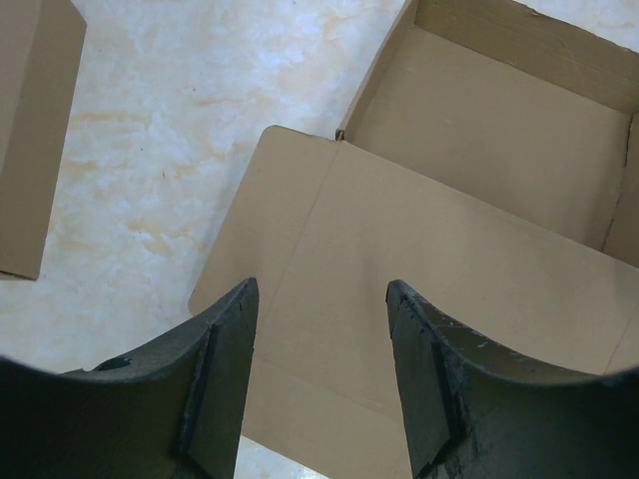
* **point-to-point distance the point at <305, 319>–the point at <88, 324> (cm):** 18.0
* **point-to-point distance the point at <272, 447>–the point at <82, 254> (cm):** 22.4
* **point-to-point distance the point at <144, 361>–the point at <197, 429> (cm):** 1.8
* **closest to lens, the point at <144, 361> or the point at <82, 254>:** point at <144, 361>
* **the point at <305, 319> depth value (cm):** 29.4
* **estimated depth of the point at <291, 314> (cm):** 29.4
